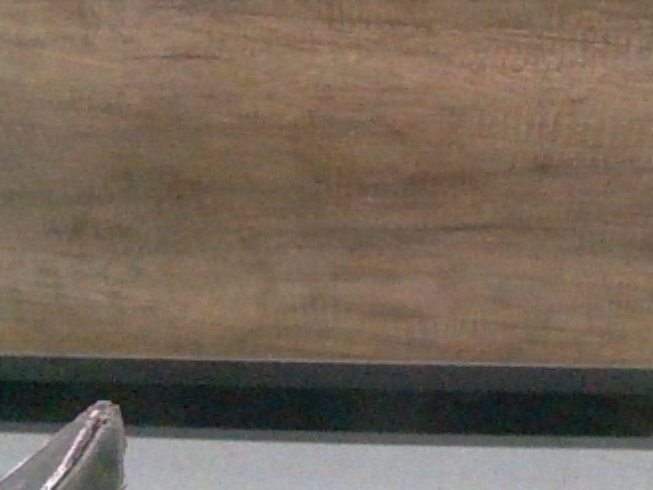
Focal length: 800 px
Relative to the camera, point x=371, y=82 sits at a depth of 23.5 inches.
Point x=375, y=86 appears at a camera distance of 23.5 inches.
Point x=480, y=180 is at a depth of 24.7 inches.
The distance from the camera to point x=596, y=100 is 23.0 inches.
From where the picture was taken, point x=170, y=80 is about 24.0 inches away.
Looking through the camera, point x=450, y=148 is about 24.3 inches away.
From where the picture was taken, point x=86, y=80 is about 24.3 inches away.
